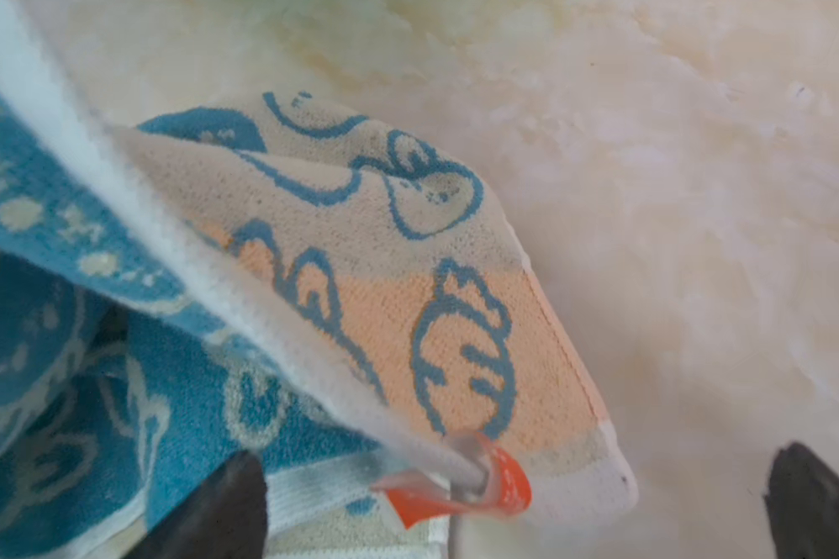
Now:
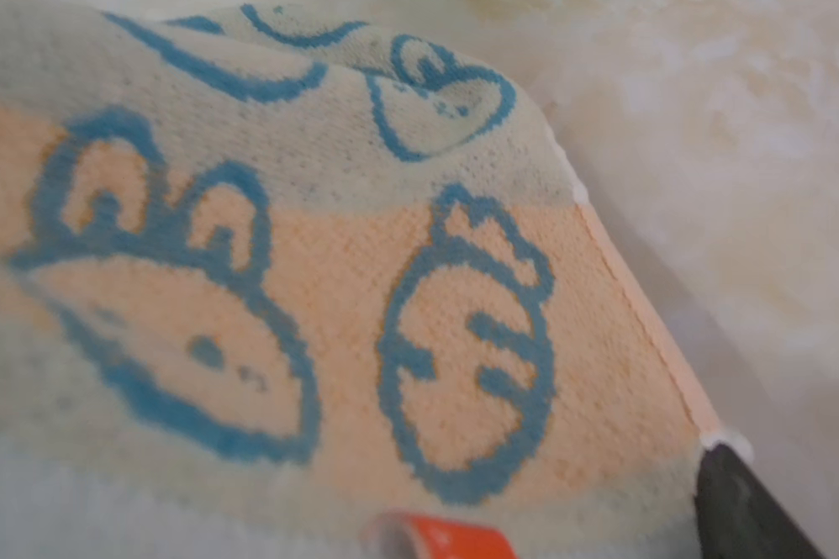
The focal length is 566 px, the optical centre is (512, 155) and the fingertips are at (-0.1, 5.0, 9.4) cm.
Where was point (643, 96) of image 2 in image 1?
[458, 146]
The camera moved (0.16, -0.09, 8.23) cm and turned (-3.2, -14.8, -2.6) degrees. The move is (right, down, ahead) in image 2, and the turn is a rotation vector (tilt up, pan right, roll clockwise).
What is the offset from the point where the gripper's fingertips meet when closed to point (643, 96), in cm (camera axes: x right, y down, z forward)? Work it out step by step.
In image 1: (458, 146)
Lens distortion: small
With the camera's turn undone = (458, 146) rotated by (3.2, 14.8, 2.6) degrees = (606, 115)
Shift in x = 606 − 643 = -37 px
Pixels from centre = 606 − 512 = 94 px
Depth = (focal length × move right − pixels from centre × move ahead) ÷ shift = (566 × 0.16 − 94 × 8.23) ÷ (-37) = (90.56 − 773.62) ÷ (-37) = -683.06 ÷ (-37) = 18.5 cm
Right of the camera = (x − centre x) × depth ÷ focal length = (643 − 512) × 18.5 ÷ 566 = 4.3 cm
Down from the camera = (y − centre y) × depth ÷ focal length = (96 − 155) × 18.5 ÷ 566 = -1.9 cm
From the fingertips = (right, down, depth) − fingertips = (4.3, -1.9, 18.5) − (-0.1, 5.0, 9.4) = (4.4, -6.9, 9.1) cm
Between the fingers? no
